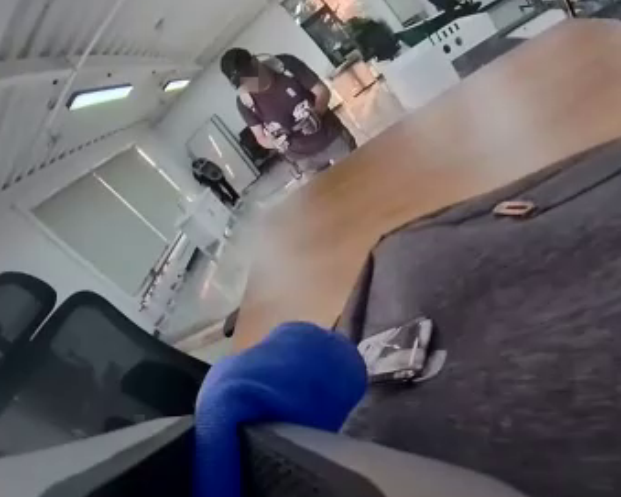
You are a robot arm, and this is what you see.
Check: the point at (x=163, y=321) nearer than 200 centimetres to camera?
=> No.
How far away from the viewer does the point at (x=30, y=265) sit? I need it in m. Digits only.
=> 2.103
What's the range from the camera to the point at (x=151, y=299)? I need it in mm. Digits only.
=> 3268
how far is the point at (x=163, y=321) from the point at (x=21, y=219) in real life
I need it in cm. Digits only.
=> 234.8
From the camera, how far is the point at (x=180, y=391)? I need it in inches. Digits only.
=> 24.1
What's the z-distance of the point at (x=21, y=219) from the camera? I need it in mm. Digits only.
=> 2179
